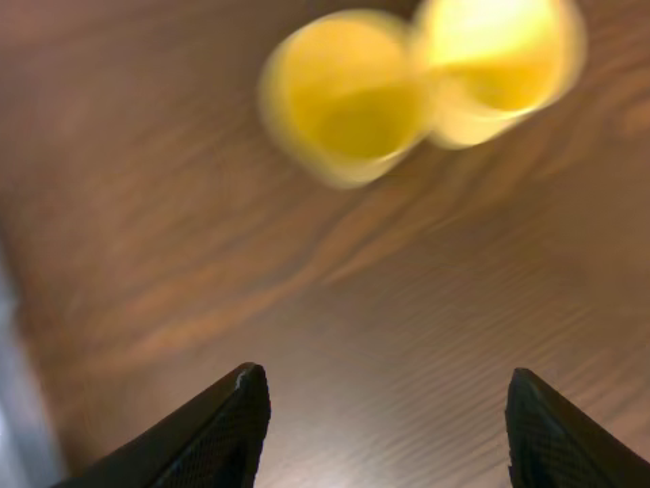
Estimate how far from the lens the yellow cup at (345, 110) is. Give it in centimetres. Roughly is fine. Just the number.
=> 22
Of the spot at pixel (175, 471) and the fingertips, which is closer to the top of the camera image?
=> the fingertips
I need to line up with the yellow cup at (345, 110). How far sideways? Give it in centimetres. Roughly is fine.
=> left 2
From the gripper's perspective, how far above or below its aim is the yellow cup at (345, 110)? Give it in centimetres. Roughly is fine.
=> up 4
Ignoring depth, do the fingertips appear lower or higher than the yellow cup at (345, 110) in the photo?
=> lower
